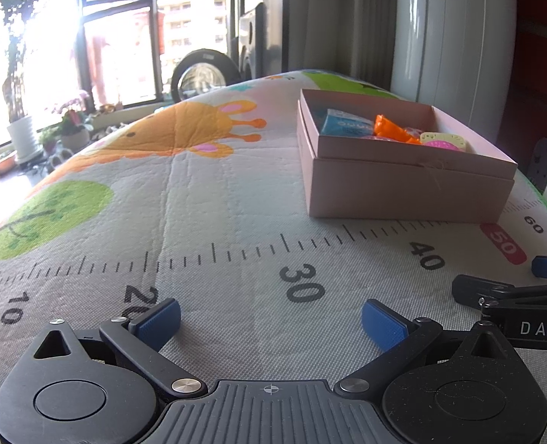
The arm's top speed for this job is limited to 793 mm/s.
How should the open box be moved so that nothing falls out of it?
Keep it level and upright.
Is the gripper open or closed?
The gripper is open, with a gap between its two fingers.
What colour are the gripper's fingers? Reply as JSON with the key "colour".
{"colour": "black"}
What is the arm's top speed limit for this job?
The arm's top speed is limited to 793 mm/s.
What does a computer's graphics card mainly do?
It mainly produces the images that are shown on the screen.
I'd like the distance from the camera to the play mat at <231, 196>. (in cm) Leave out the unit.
24.8
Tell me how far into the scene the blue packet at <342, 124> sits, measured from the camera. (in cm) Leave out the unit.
28.6
